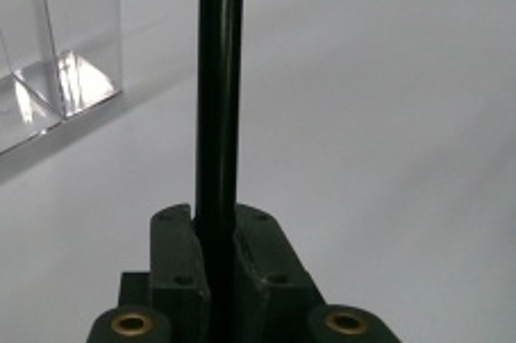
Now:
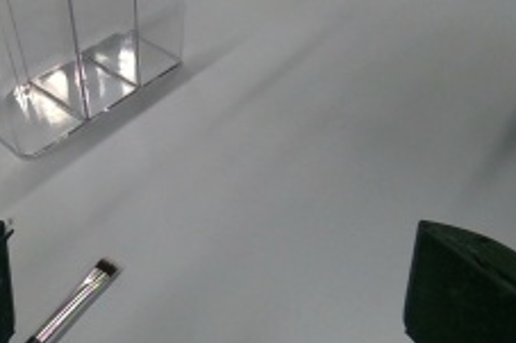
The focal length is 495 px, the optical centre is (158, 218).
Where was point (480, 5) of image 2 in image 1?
[479, 48]
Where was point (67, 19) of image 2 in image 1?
out of view
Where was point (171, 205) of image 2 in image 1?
[64, 267]
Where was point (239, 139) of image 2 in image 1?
[164, 191]
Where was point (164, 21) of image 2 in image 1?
[93, 48]
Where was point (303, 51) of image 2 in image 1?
[263, 88]
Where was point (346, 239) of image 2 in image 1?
hidden
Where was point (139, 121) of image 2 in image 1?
[56, 159]
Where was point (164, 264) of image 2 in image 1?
out of view
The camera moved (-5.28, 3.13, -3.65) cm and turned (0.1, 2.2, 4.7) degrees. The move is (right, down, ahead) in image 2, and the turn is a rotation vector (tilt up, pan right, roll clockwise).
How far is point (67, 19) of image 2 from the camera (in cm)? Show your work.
Same point in image 1: out of view, so can't triangulate
Depth ~ 23.1 cm
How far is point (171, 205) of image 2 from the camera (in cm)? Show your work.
Same point in image 1: (64, 267)
Lens distortion: small
Without the rotation = (64, 267) rotated by (-0.1, -2.2, -4.7) degrees = (49, 277)
Parallax in x = 49 - 171 = -122 px
Pixels from centre = 49 - 158 = -109 px
Depth = (focal length * move right - pixels from centre * move ahead) / parallax = (495 * (-5.28) - (-109) * (-3.65)) / (-122) = (-2613.6 - 397.85) / (-122) = -3011.45 / (-122) = 24.7 cm
